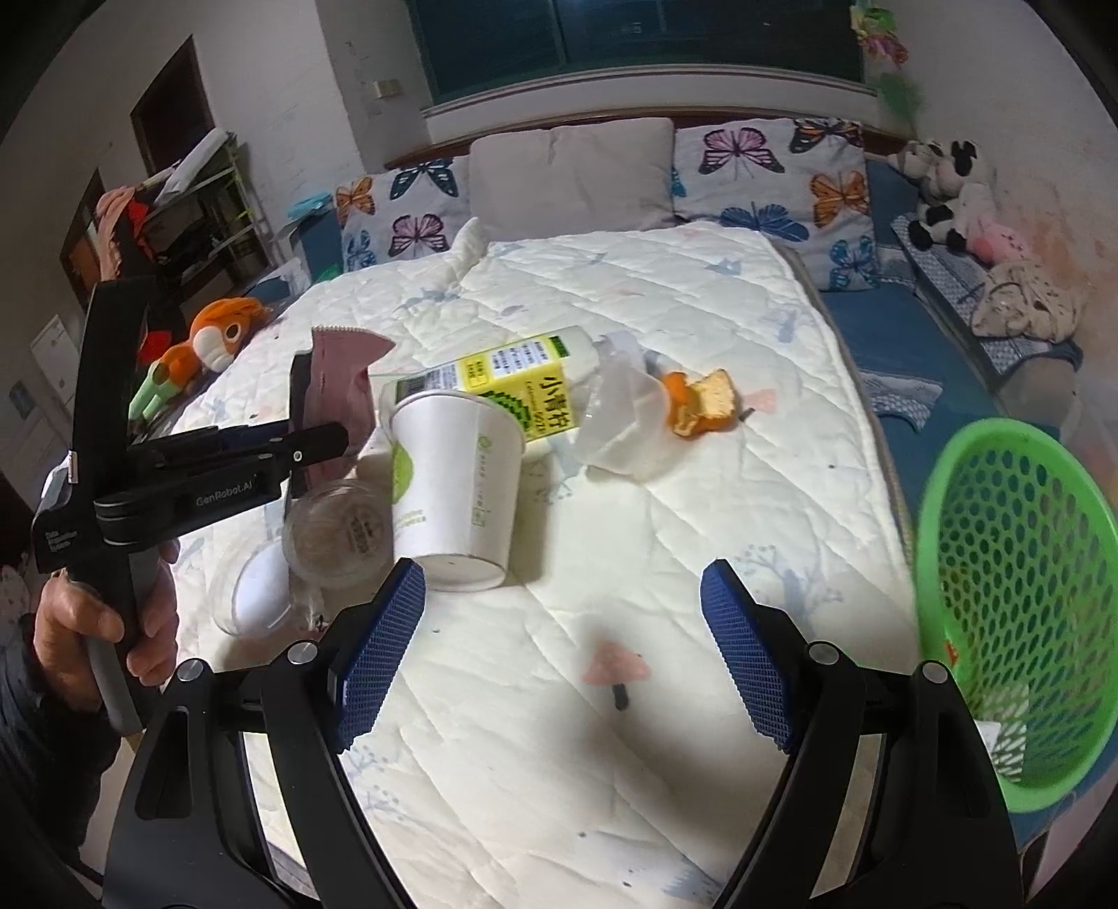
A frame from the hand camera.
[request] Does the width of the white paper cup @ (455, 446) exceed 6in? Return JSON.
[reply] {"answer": false}
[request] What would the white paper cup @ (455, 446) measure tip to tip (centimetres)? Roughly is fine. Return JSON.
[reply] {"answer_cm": 10}
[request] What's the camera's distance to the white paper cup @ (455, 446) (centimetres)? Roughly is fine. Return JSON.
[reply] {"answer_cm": 20}
